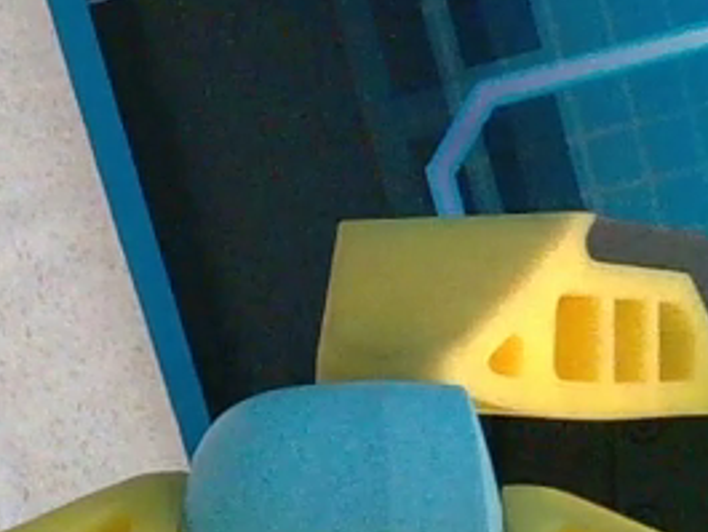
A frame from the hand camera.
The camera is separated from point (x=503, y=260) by 12.6 cm.
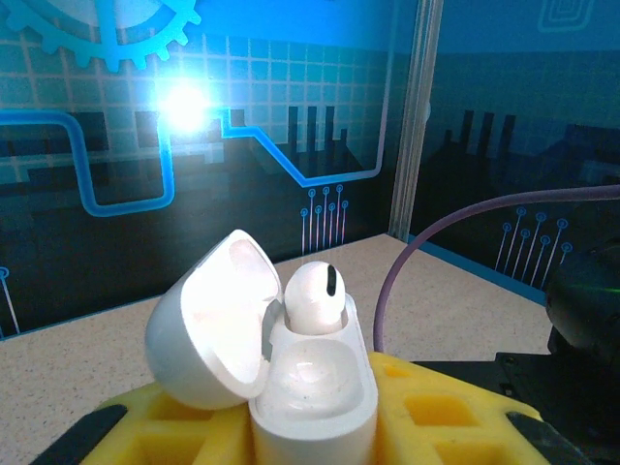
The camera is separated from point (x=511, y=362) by 17.6 cm.
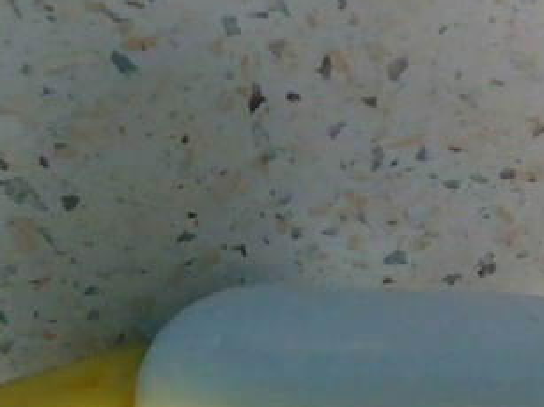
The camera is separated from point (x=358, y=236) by 8.9 cm.
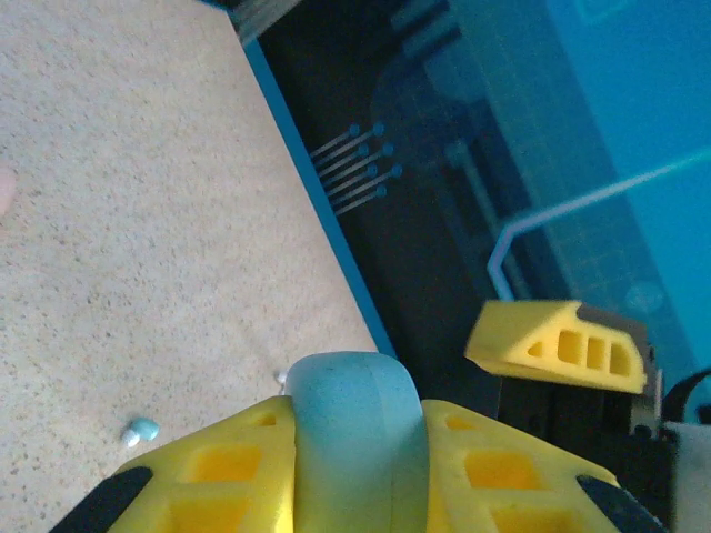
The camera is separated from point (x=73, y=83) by 41.1 cm.
